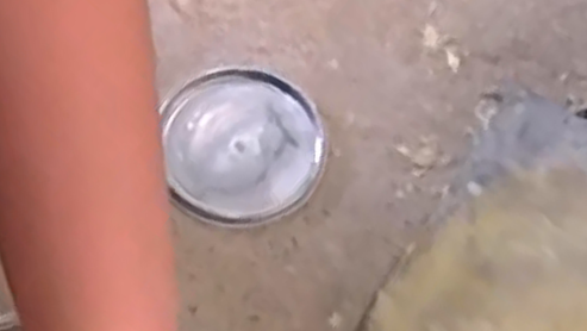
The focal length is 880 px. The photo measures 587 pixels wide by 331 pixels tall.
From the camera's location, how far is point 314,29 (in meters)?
0.801

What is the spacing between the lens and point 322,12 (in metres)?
0.814

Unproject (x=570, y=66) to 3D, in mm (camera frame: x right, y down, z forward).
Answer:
(242, -89, 806)

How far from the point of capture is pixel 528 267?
69.7 cm

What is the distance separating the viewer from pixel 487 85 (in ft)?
2.588

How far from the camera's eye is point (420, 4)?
32.59 inches

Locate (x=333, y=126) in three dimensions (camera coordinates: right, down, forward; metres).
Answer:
(0.033, -0.033, 0.749)

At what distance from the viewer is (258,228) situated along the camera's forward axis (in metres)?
0.698

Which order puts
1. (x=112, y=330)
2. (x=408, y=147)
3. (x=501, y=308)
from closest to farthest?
(x=112, y=330) → (x=501, y=308) → (x=408, y=147)

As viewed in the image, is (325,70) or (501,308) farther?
(325,70)

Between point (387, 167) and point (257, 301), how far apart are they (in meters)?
0.160

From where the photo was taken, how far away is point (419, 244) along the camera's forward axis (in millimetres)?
700

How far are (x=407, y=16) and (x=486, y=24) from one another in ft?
0.231

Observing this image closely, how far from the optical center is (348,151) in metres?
0.739

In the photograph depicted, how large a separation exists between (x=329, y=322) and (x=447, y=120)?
0.209 metres

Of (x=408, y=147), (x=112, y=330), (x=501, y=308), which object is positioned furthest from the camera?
(x=408, y=147)

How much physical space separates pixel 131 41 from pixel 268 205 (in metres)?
0.381

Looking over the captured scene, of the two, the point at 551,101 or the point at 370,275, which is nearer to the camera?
the point at 370,275

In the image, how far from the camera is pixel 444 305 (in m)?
0.674

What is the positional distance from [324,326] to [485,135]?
0.216 m

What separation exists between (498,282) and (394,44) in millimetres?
237

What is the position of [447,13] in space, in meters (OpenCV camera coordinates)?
(0.141, -0.141, 0.827)
